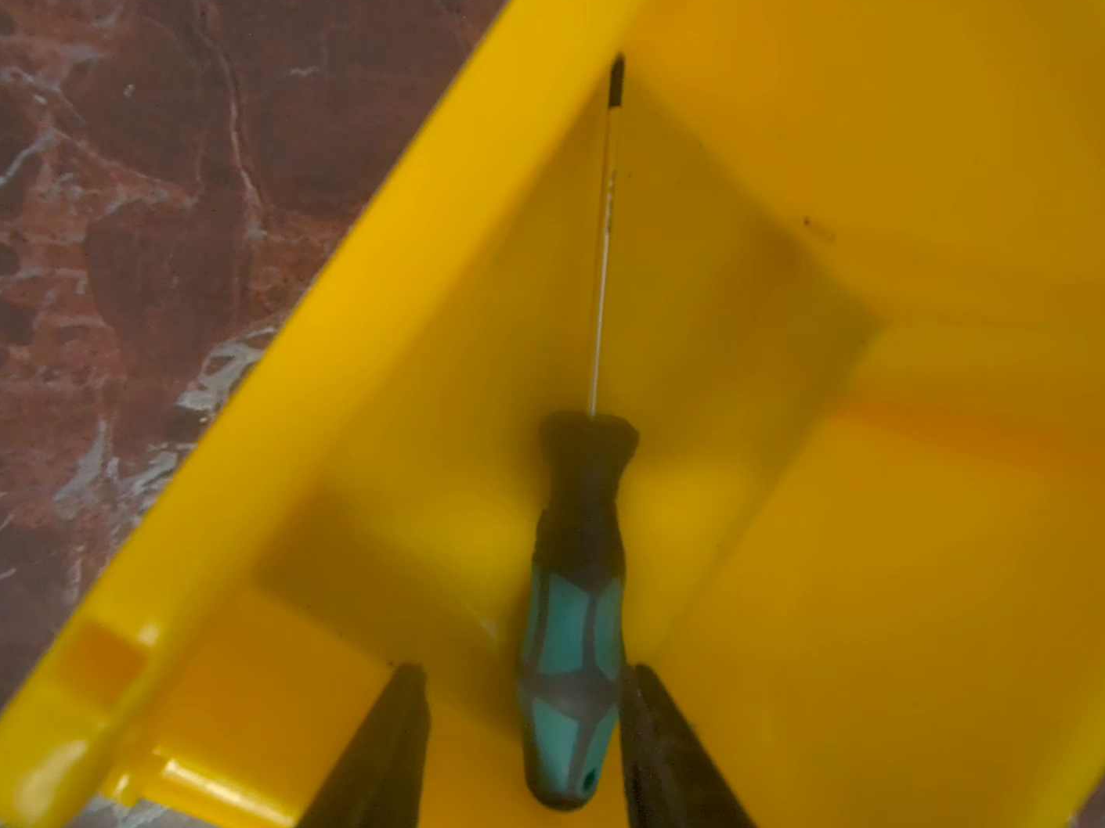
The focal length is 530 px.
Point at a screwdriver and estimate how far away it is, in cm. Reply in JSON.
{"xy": [571, 646], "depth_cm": 11.1}
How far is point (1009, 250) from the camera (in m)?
0.091
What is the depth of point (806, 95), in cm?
9.1
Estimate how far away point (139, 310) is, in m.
0.115
